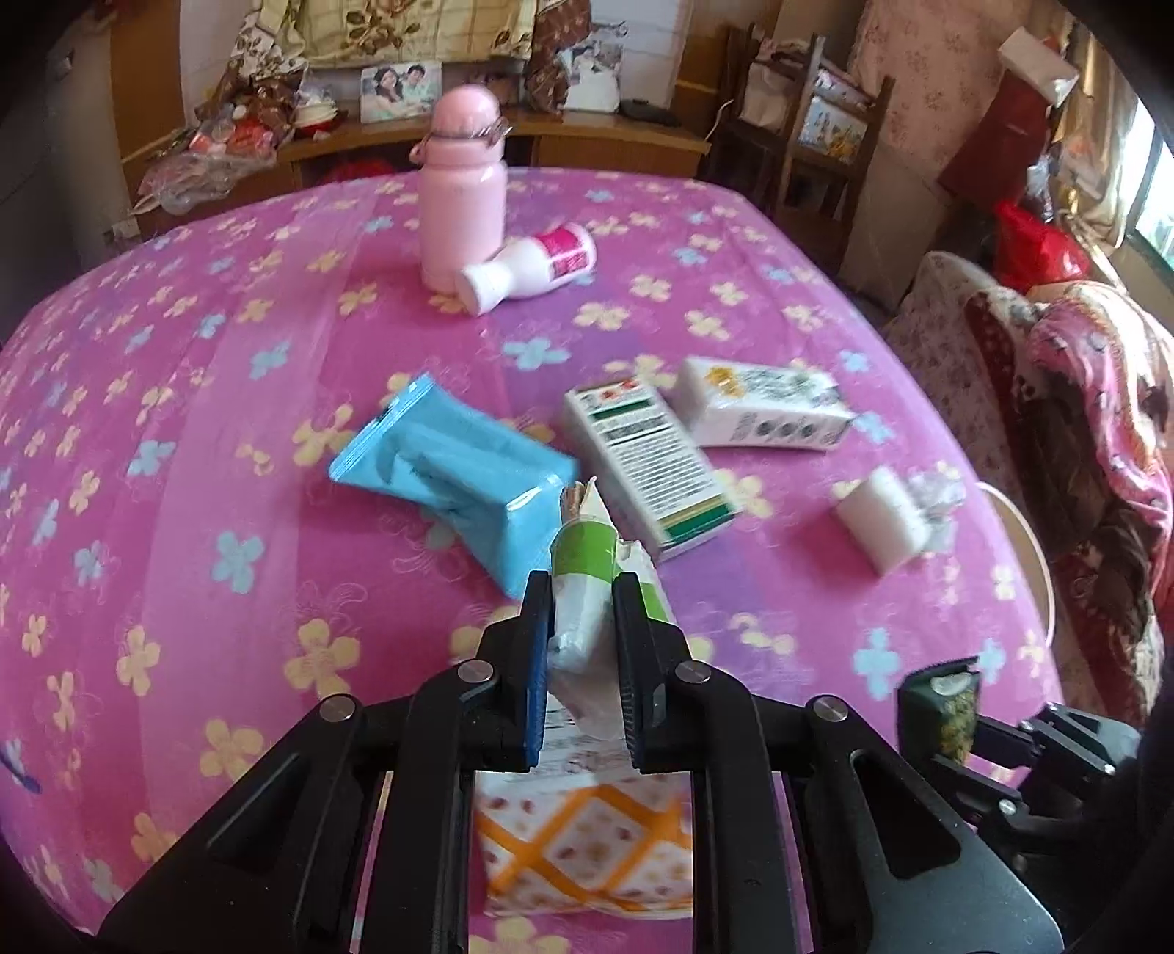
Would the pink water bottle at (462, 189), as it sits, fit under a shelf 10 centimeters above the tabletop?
No
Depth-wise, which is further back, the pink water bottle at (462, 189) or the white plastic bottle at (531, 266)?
I'd go with the white plastic bottle.
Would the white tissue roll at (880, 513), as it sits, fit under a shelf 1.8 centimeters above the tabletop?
No
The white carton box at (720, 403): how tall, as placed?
It stands 4 centimeters high.
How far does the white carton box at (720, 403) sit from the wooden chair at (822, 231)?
Around 142 centimeters, point to point.
